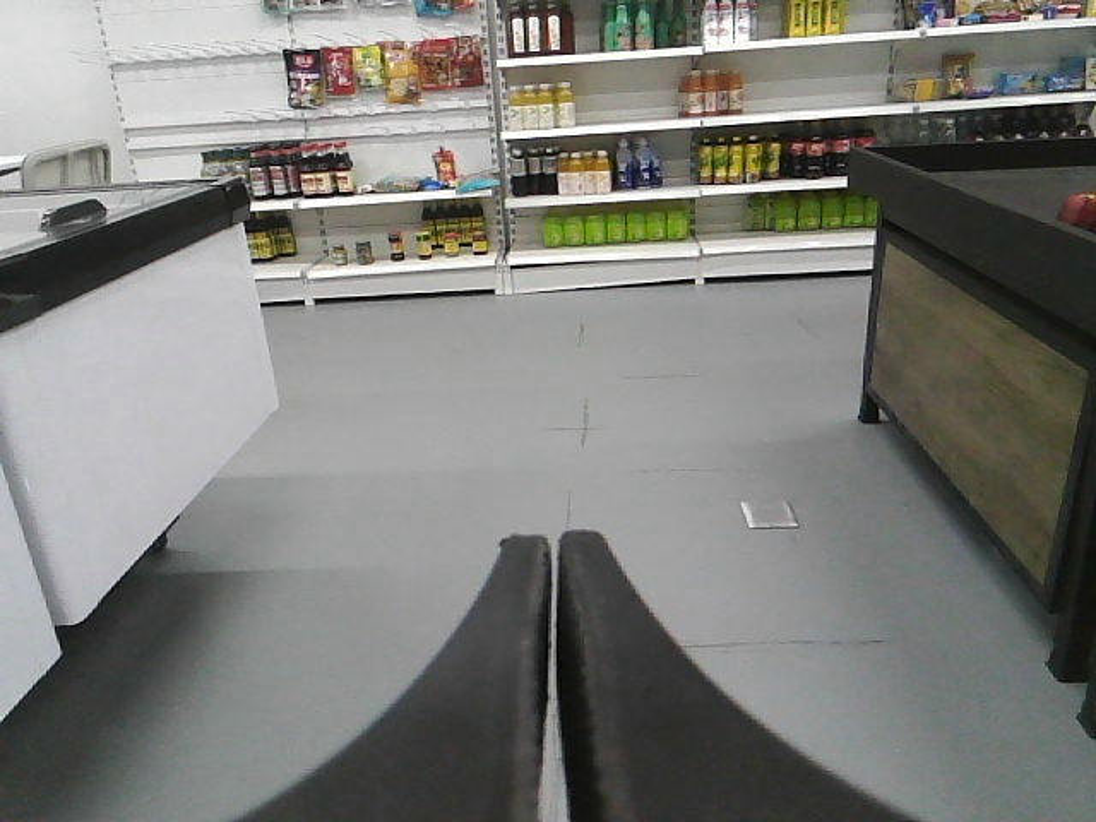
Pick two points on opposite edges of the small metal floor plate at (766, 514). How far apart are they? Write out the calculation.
Physical span ≈ 11.3 cm
Endpoints: (744, 514), (793, 514)
Span in the image = 793 − 744 = 49 px
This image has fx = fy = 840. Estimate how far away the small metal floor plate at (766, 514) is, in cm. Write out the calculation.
Depth = focal length × physical span ÷ span in the image = 840 × 11.3 ÷ 49 = 193.7 cm
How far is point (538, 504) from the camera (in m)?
2.097
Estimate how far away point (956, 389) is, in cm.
177.1
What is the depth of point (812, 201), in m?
3.948
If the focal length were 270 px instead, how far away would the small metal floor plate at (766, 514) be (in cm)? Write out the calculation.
Depth = focal length × physical span ÷ span in the image = 270 × 11.3 ÷ 49 = 62.3 cm
